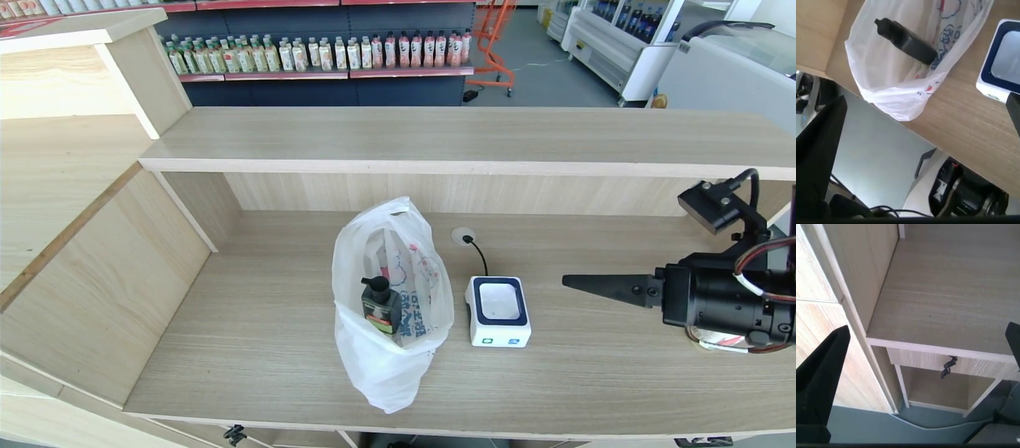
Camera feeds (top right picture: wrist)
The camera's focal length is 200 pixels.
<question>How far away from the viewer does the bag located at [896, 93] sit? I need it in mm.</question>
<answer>348 millimetres</answer>
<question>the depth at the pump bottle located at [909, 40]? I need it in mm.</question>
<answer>369 millimetres</answer>
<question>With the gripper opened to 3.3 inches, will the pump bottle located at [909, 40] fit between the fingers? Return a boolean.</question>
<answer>true</answer>
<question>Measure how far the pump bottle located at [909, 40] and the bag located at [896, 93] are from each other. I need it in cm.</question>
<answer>10.2 centimetres</answer>
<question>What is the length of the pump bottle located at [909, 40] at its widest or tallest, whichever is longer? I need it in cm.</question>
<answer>14.1 centimetres</answer>
